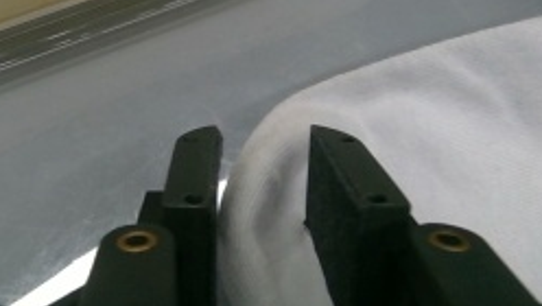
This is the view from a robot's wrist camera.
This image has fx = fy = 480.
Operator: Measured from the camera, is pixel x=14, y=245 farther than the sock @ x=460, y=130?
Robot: no
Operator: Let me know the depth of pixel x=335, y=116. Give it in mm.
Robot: Roughly 133 mm.
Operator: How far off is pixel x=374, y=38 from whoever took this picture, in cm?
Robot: Somewhere near 16.0 cm.
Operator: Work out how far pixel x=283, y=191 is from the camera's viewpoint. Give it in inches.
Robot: Somewhere near 4.6 in.
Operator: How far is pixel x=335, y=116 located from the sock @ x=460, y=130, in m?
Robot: Close to 0.036 m.
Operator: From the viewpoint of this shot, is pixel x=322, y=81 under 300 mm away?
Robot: yes
